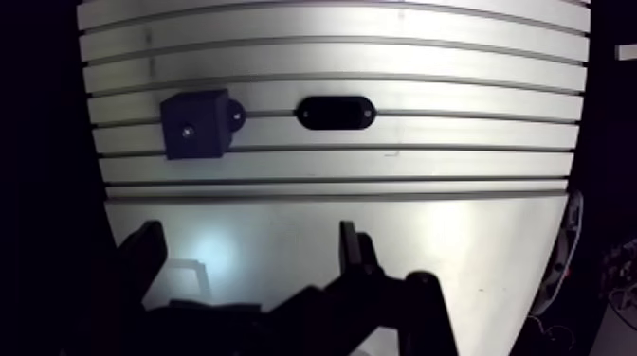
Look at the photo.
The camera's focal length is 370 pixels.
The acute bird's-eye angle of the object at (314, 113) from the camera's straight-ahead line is 90 degrees.
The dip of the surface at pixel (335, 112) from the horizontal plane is 9 degrees.
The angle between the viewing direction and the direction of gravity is 21 degrees.
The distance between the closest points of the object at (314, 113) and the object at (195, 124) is 2.7 in.
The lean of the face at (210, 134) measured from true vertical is 89 degrees.
